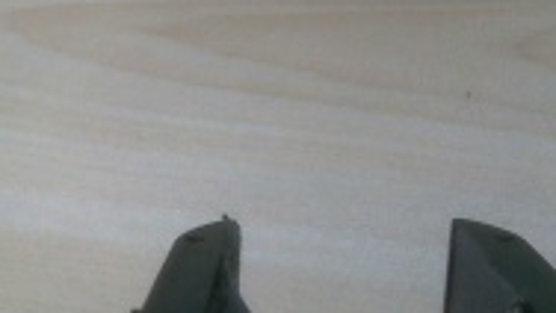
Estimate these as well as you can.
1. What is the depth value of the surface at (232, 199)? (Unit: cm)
It's 15.7 centimeters away.
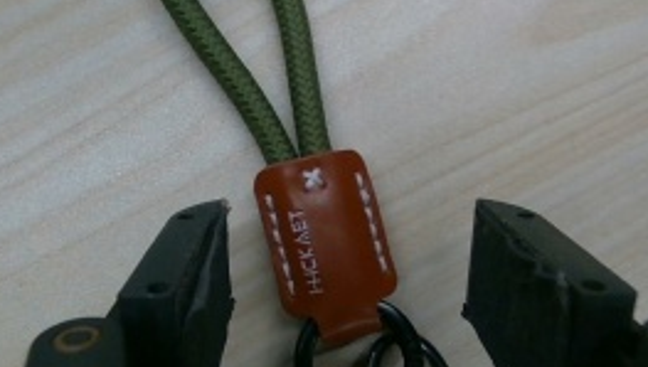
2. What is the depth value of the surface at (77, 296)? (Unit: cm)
It's 11.6 centimeters away.
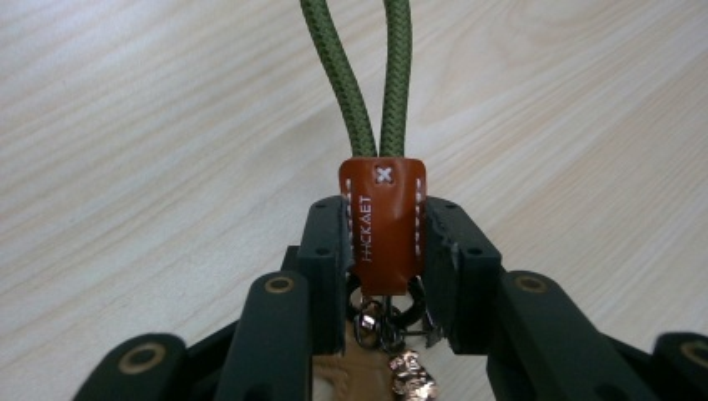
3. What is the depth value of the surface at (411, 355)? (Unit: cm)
It's 11.2 centimeters away.
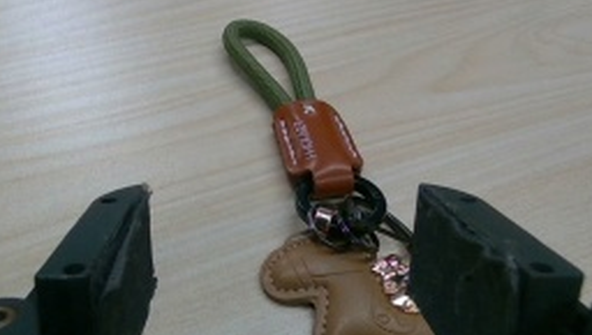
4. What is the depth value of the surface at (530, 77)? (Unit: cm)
It's 22.8 centimeters away.
